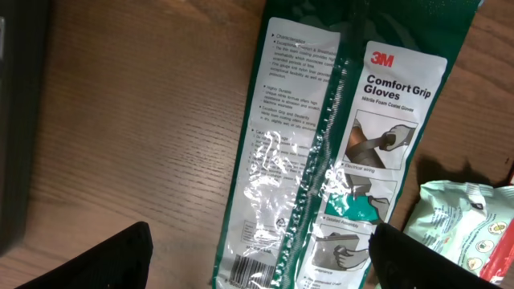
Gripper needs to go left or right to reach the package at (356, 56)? Right.
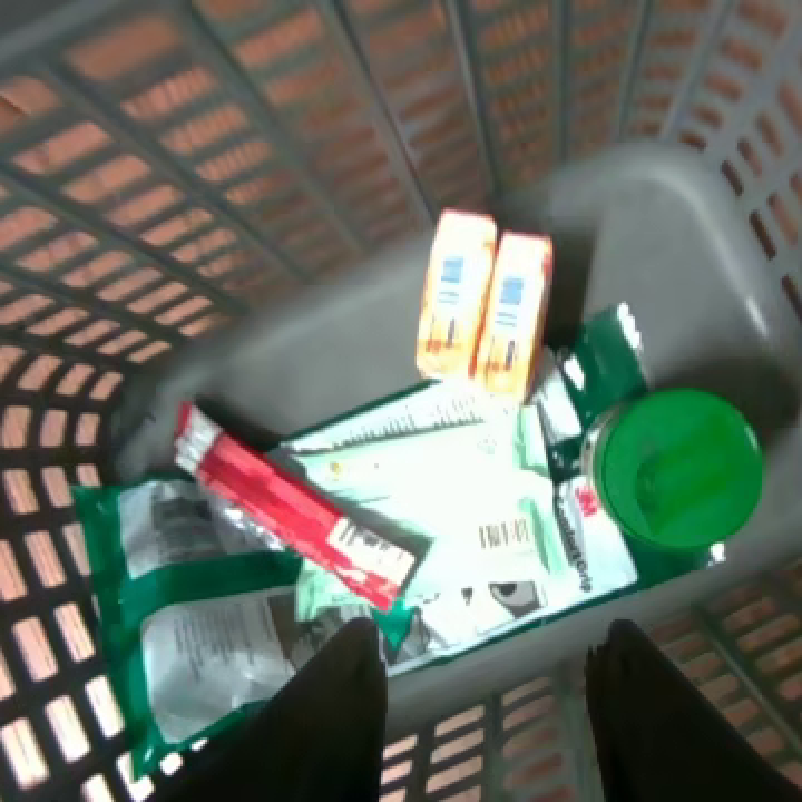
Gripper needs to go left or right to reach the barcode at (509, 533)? Right.
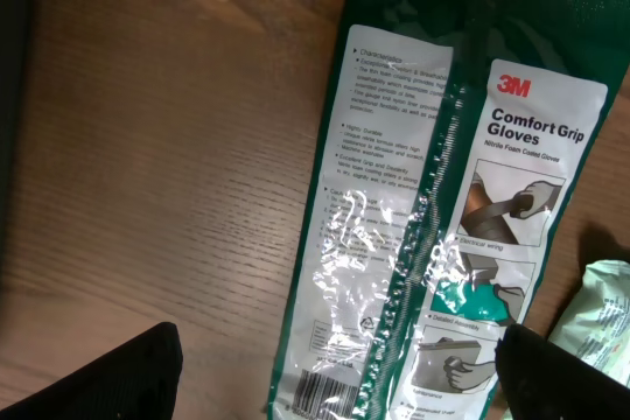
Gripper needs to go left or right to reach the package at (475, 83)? Right.
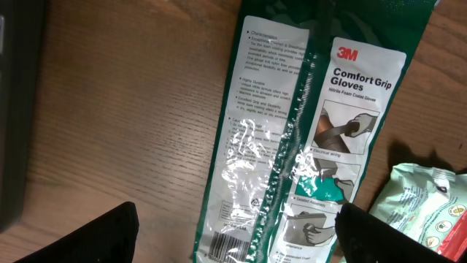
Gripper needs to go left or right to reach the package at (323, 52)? Right.
